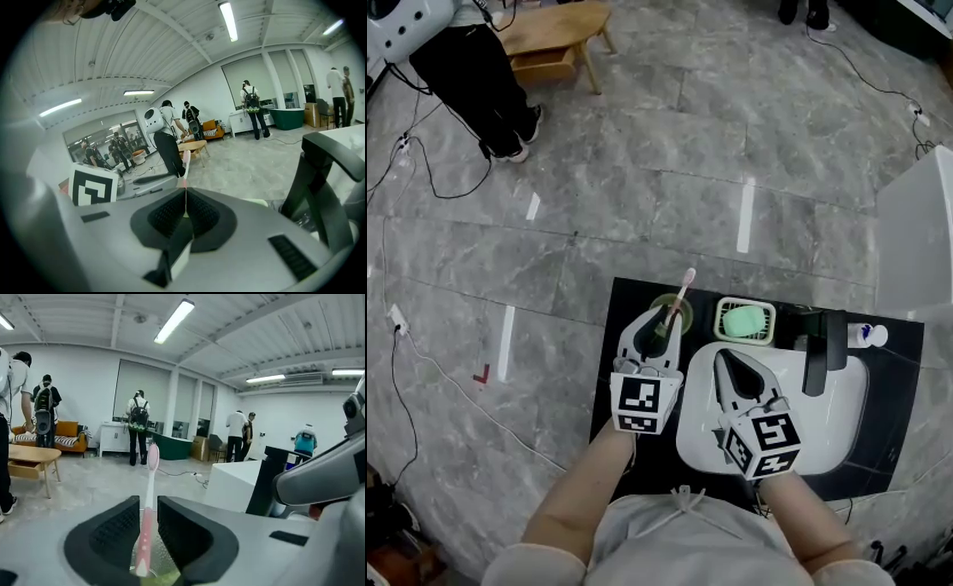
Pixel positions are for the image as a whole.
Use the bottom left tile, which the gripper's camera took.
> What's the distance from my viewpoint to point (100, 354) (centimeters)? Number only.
252.4
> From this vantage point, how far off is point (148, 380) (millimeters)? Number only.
3459
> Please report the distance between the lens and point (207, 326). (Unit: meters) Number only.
2.083
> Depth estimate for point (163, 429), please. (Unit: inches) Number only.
158.5
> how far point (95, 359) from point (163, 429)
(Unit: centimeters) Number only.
284.6
